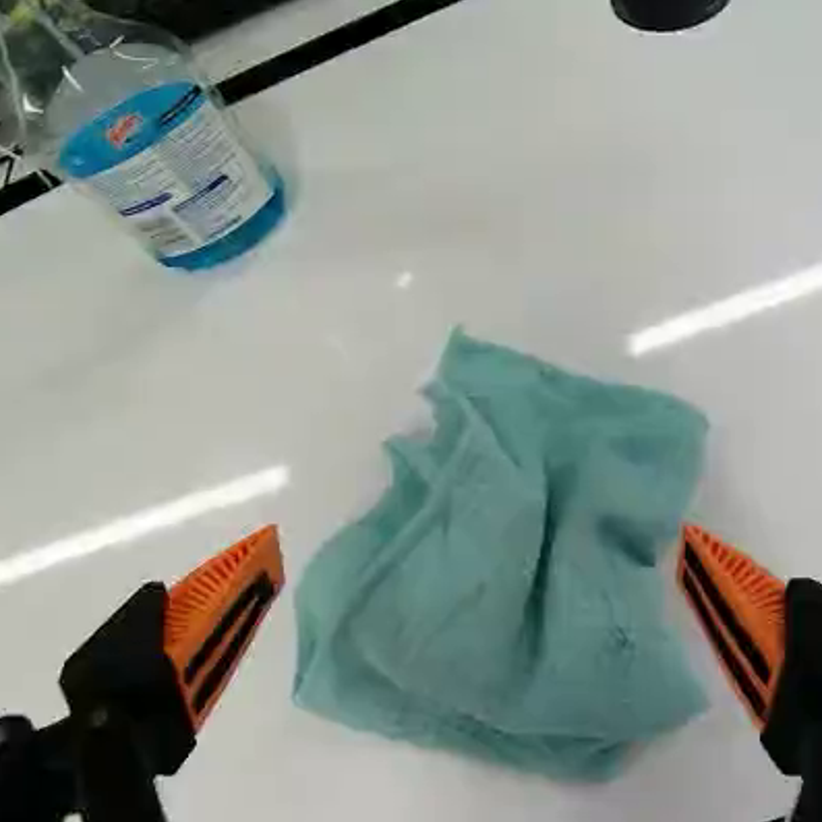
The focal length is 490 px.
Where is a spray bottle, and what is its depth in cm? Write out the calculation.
Position in the image: (119, 114)
Edges: (24, 143), (124, 21)
Size in the image = √((124 − 24)² + (143 − 21)²) = 158 px
Real size ≈ 8.8 cm
Distance from the camera = focal length × real size / size in the image = 490 × 8.8 / 158 = 27.3 cm
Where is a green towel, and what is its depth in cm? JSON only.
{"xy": [483, 618], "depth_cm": 21.6}
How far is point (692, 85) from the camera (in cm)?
35.0
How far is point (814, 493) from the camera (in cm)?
24.9
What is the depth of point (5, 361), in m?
0.390
